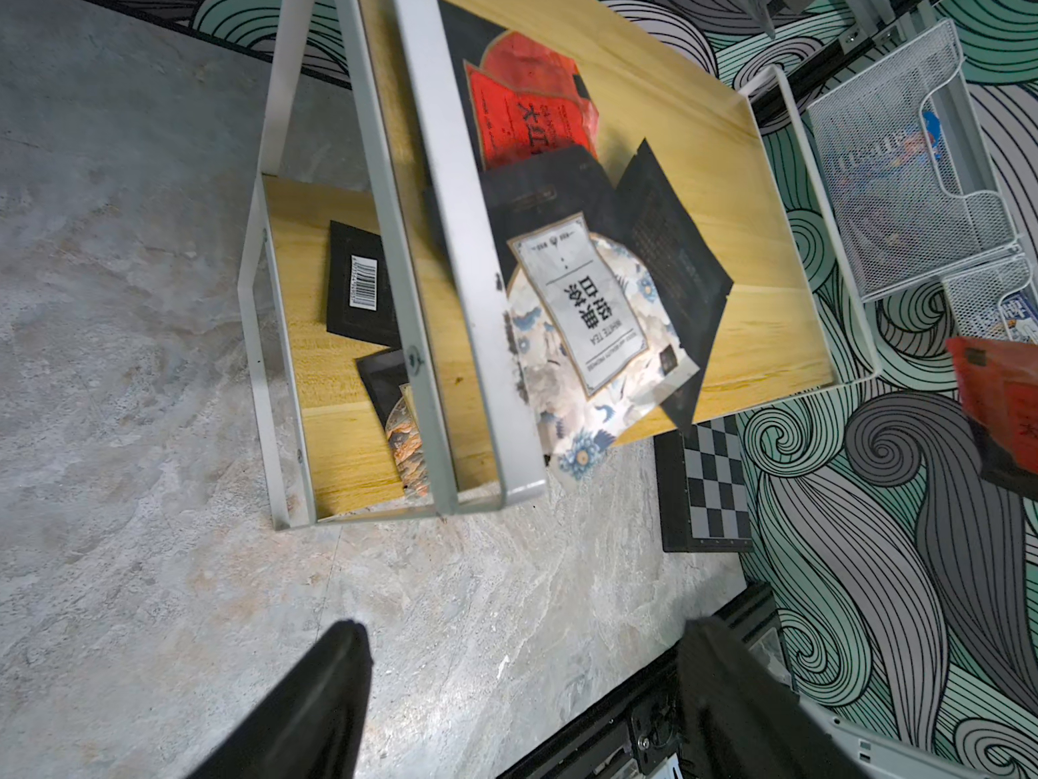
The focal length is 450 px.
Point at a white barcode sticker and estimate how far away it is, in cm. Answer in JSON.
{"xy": [363, 297], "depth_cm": 29.0}
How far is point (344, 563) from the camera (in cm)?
39.8
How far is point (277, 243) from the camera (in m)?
0.27
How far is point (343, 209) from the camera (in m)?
0.30
